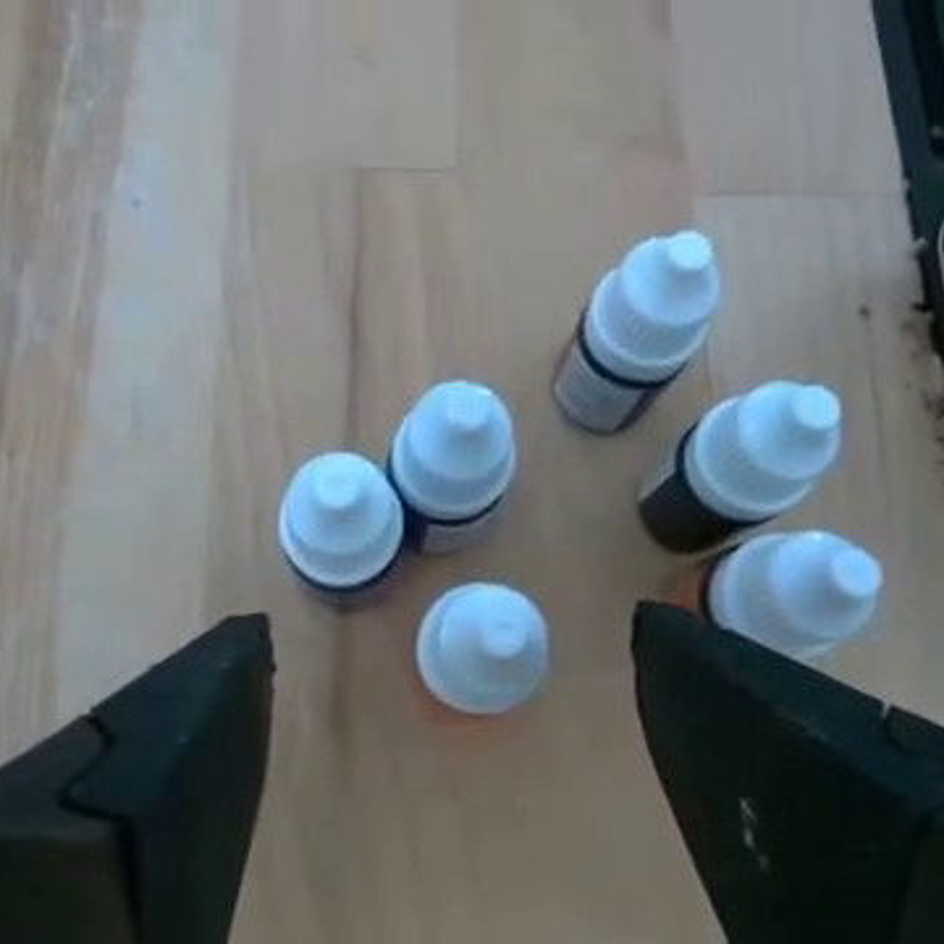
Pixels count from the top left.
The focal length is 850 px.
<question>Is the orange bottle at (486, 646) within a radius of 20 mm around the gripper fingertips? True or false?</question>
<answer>True.</answer>
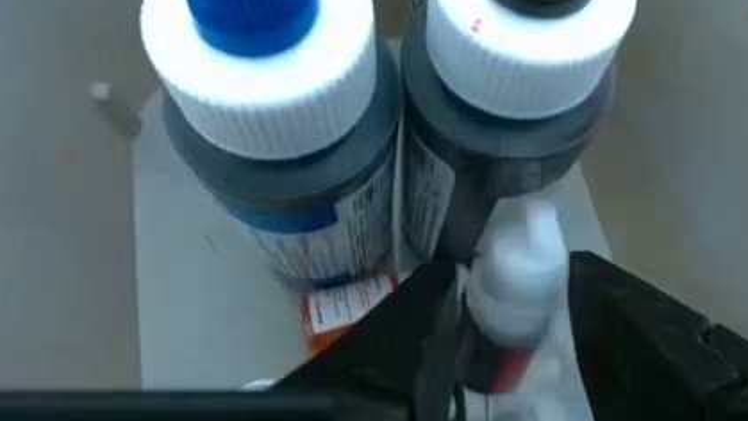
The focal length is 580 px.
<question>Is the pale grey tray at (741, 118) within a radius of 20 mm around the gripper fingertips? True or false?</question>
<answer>False.</answer>
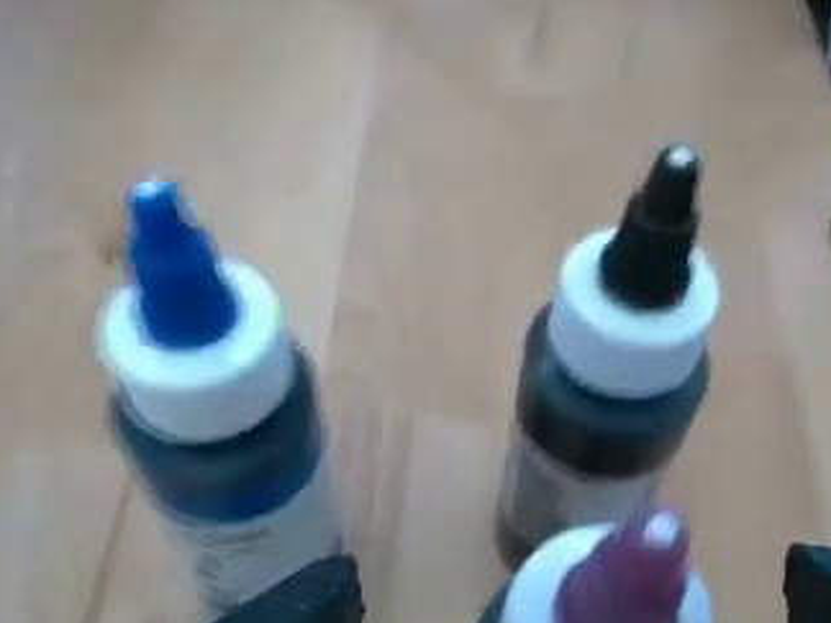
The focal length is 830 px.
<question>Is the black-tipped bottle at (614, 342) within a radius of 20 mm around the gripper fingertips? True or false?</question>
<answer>False.</answer>
